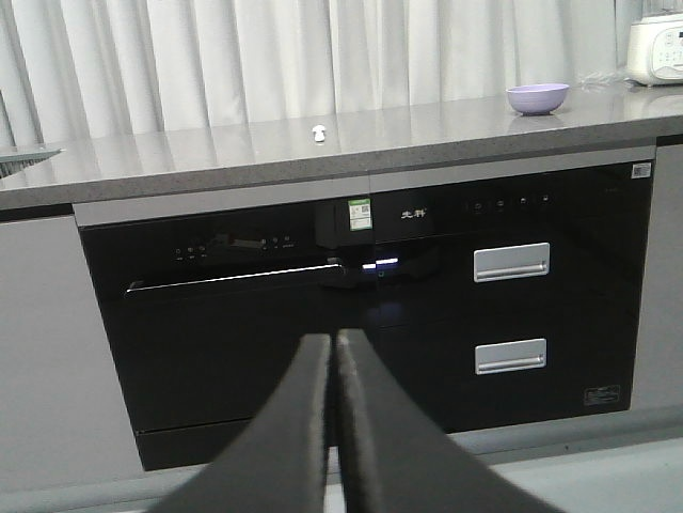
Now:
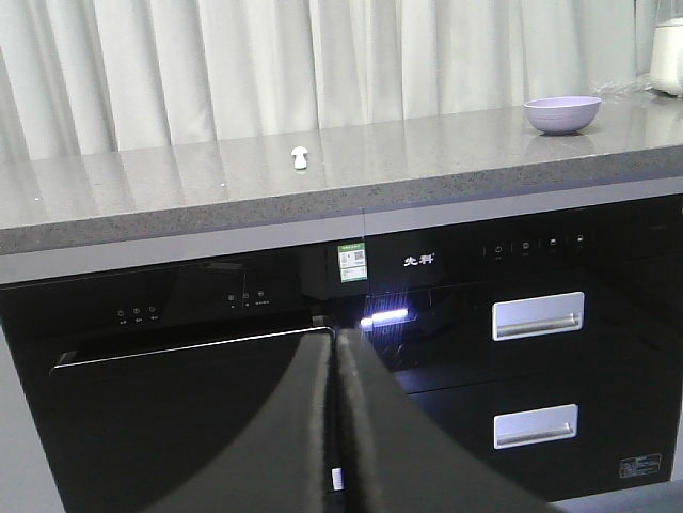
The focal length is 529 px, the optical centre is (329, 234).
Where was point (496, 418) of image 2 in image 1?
[477, 348]
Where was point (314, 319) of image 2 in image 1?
[329, 259]
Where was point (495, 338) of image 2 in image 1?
[476, 280]
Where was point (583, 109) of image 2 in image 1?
[553, 93]
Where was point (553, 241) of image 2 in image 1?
[523, 199]
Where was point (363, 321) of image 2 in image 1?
[365, 265]
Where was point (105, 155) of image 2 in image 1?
[153, 134]
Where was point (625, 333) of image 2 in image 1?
[585, 279]
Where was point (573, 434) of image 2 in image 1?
[543, 364]
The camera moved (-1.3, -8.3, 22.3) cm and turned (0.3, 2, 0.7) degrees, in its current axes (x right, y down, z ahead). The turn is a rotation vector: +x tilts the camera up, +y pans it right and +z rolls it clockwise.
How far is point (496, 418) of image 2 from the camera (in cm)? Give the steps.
In image 1: (477, 348)
Lens distortion: small
Corrected for the turn = (477, 348) rotated by (-0.3, -2, -0.7) degrees = (459, 348)
Shift in y = 348 - 418 = -70 px
Pixels from centre = 348 - 234 = 114 px
Depth = (focal length · move down - pixels from centre · move ahead) / shift = (529 · (-8.3) - 114 · 22.3) / (-70) = (-4390.7 - 2542.2) / (-70) = -6932.9 / (-70) = 99.0 cm
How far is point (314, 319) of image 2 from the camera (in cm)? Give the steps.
In image 1: (329, 259)
Lens distortion: small
Corrected for the turn = (329, 259) rotated by (-0.3, -2, -0.7) degrees = (311, 262)
Shift in y = 262 - 319 = -57 px
Pixels from centre = 262 - 234 = 28 px
Depth = (focal length · move down - pixels from centre · move ahead) / shift = (529 · (-8.3) - 28 · 22.3) / (-57) = (-4390.7 - 624.4) / (-57) = -5015.1 / (-57) = 88.0 cm
